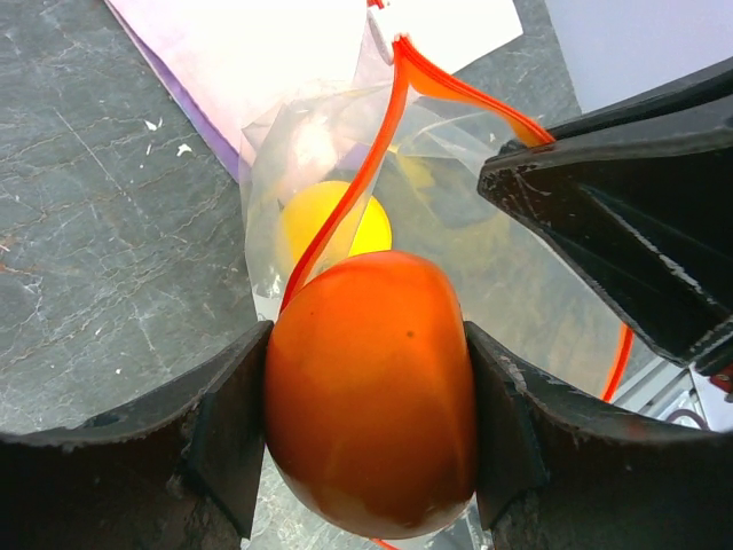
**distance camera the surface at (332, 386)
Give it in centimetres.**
10.1cm

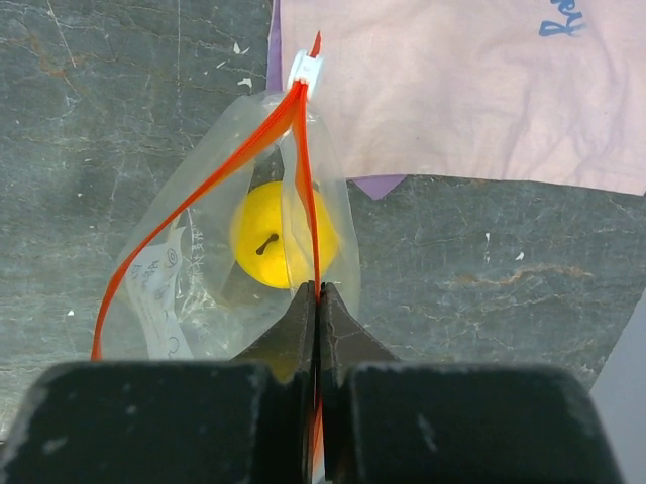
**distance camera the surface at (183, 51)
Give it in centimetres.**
29.4cm

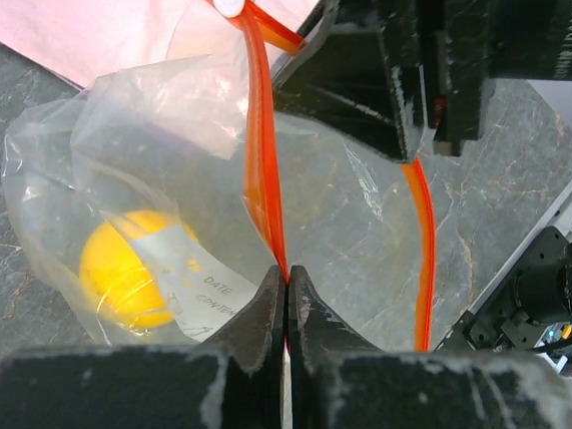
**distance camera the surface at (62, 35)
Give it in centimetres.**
38.5cm

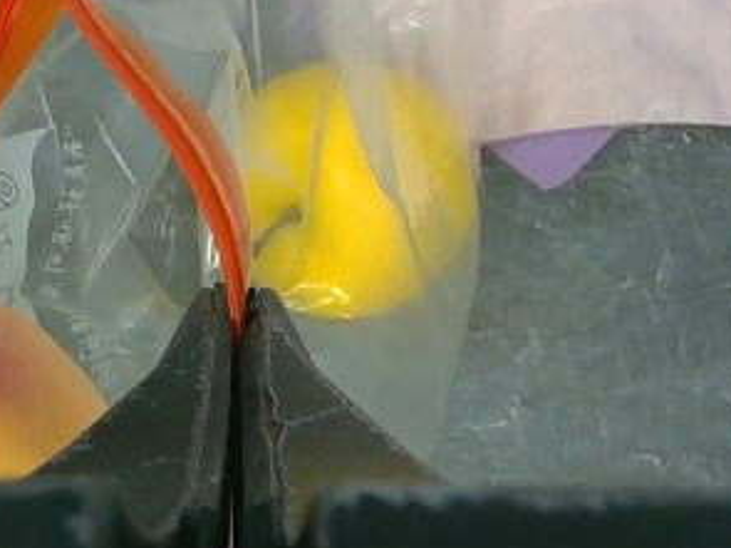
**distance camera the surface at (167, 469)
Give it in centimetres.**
8.1cm

